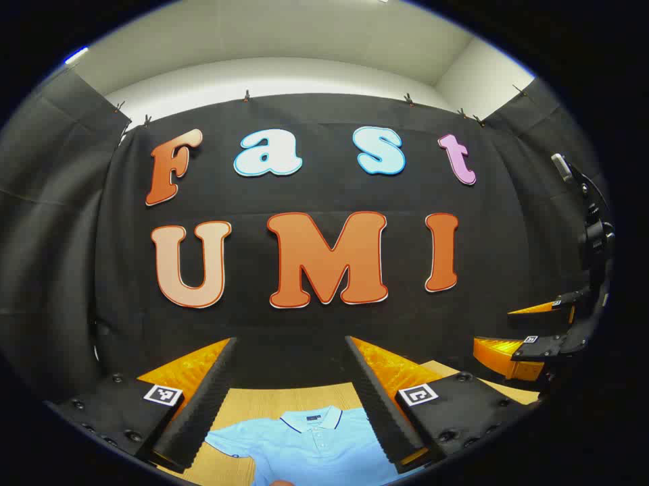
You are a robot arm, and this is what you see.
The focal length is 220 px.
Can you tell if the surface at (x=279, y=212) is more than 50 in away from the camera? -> Nope
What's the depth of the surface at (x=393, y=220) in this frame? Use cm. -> 69.6 cm
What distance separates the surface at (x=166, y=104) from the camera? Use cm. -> 80.2 cm
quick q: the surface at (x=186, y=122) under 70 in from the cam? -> Yep
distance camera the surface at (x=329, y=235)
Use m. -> 0.667 m
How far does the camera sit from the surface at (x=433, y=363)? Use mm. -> 689 mm
